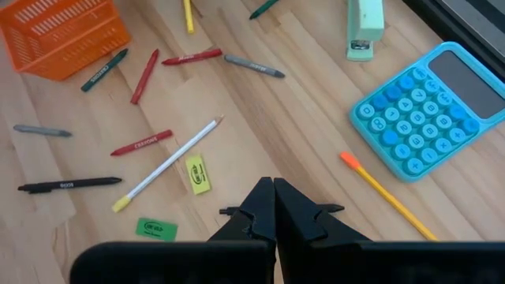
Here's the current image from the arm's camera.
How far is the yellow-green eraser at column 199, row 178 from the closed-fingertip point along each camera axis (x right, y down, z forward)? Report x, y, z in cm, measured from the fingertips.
[-7.3, 2.5, 21.0]
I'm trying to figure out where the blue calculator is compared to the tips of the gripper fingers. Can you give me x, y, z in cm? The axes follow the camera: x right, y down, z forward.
[20.3, -6.2, 17.8]
